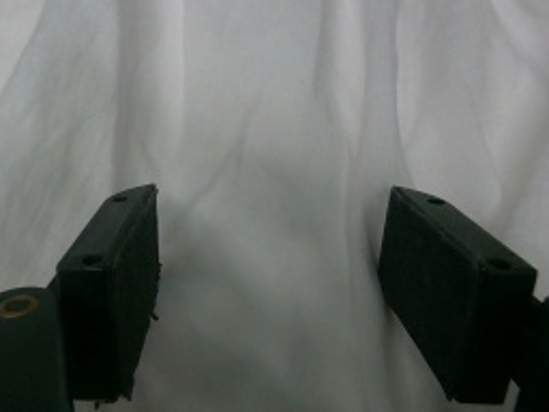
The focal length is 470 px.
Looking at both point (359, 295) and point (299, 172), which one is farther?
point (299, 172)

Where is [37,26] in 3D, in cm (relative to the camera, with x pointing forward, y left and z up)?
(13.7, 7.4, 5.6)

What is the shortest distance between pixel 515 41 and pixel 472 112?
34 mm

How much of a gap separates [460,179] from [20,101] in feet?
0.40

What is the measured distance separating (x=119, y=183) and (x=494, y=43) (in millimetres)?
123

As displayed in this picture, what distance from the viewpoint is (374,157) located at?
0.429 feet

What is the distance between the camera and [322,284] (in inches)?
3.82

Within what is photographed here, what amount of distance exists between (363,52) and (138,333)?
0.357ft

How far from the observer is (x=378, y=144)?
13.3 cm

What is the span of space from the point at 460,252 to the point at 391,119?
0.07 metres

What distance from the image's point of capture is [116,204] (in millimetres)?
86

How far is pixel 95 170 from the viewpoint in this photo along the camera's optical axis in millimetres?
123

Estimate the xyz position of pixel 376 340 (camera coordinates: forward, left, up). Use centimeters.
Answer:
(9.3, -1.9, -2.6)

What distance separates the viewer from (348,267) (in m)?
0.10

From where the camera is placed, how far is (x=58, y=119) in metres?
0.12

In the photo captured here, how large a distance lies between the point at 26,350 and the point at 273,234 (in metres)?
0.07

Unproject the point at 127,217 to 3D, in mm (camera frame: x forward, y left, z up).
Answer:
(81, 26, -2)

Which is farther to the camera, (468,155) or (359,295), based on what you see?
(468,155)

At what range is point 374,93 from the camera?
14.0cm

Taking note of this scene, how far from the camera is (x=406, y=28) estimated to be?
0.15m

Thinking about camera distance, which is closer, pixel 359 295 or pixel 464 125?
pixel 359 295
